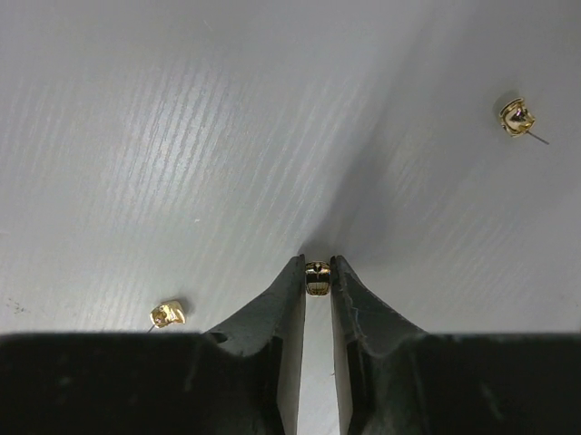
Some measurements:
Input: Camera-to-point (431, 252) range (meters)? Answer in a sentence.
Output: From the viewpoint of this photo, point (431, 252) is 0.146 m away.
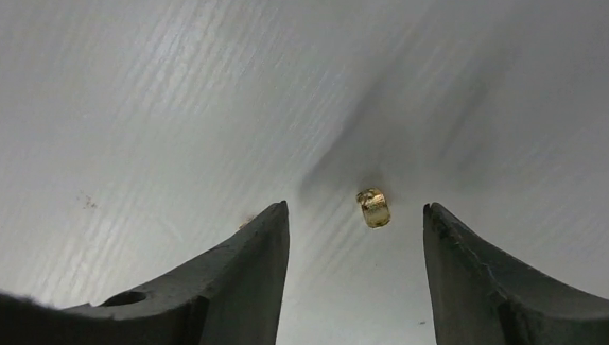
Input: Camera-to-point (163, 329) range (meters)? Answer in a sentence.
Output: From the viewpoint of this photo, point (163, 329) is 0.057 m away.
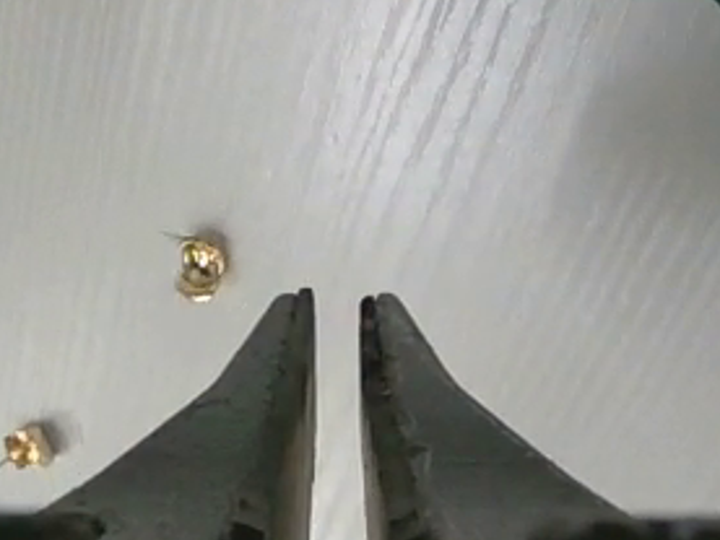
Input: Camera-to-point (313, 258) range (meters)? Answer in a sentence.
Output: From the viewpoint of this photo, point (313, 258) is 0.214 m away.
